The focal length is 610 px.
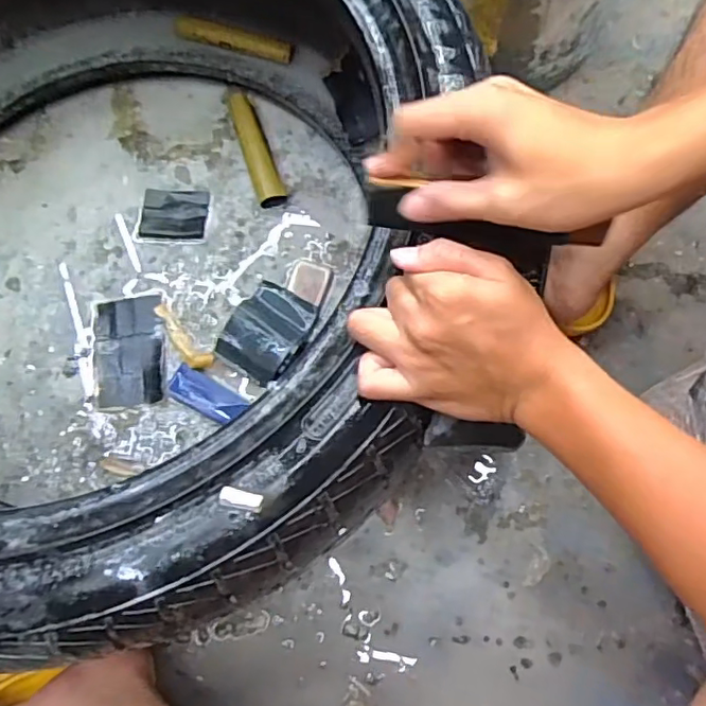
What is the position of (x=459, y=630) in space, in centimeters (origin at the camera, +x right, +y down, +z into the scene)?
(9.6, 25.0, 55.1)

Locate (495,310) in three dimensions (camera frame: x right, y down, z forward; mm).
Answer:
(75, -23, 322)

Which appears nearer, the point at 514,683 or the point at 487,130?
the point at 487,130

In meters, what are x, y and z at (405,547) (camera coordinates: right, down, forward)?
(0.049, 0.181, 0.568)

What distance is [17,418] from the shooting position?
0.619 metres

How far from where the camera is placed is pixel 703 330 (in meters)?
0.626

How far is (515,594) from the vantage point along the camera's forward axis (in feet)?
1.828

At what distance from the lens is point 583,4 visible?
0.581 meters

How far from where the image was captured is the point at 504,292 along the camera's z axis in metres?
0.324

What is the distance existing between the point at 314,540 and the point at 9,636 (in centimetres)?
17.1

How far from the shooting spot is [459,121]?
0.964ft

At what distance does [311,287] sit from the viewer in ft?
2.097

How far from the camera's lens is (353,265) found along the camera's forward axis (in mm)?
657

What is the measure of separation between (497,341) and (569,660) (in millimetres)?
369

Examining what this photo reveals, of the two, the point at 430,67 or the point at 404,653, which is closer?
the point at 430,67

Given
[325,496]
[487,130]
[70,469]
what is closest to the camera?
[487,130]

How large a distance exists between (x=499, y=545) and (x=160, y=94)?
0.631 m

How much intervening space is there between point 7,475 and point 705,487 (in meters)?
0.598

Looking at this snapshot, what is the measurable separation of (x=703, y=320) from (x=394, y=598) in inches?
16.51

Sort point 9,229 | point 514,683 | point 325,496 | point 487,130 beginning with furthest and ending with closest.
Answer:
1. point 9,229
2. point 514,683
3. point 325,496
4. point 487,130

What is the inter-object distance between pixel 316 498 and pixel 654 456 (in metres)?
0.178

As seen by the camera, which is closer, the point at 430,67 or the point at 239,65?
the point at 430,67

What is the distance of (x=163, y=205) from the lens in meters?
0.681
